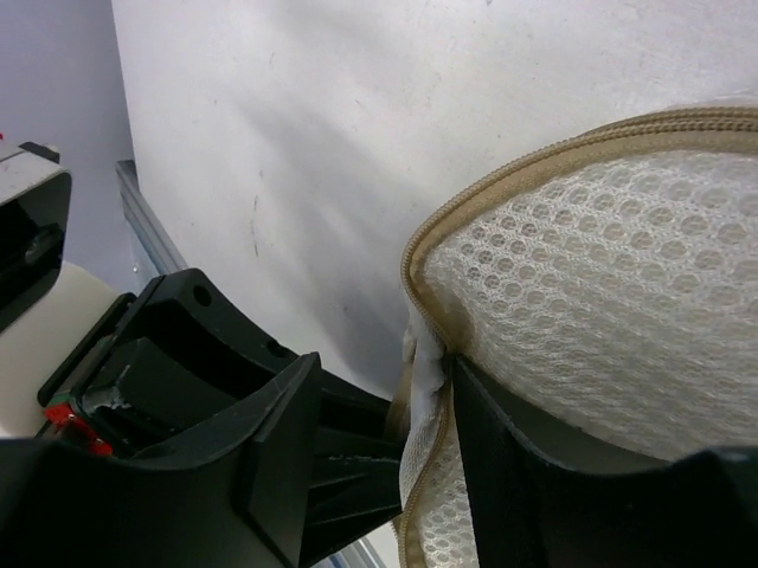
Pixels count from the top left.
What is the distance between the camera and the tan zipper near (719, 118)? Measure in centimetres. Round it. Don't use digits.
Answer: Nine centimetres
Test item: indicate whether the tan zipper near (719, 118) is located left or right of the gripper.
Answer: Right
